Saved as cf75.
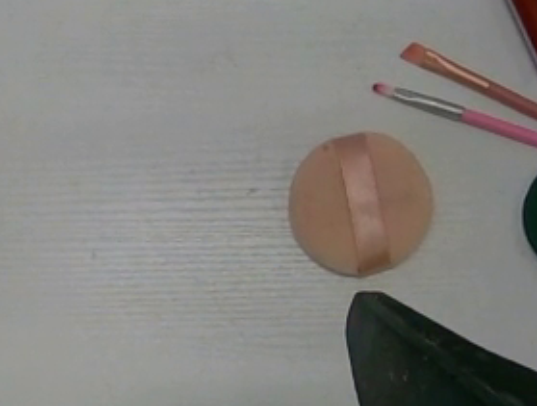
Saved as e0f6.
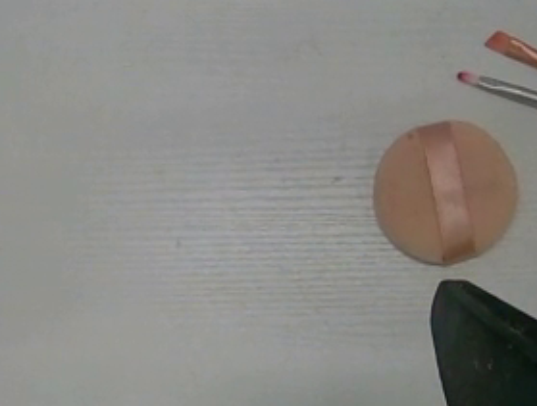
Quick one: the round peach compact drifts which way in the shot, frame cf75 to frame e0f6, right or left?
right
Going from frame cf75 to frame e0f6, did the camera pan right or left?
left
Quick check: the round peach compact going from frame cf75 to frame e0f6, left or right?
right
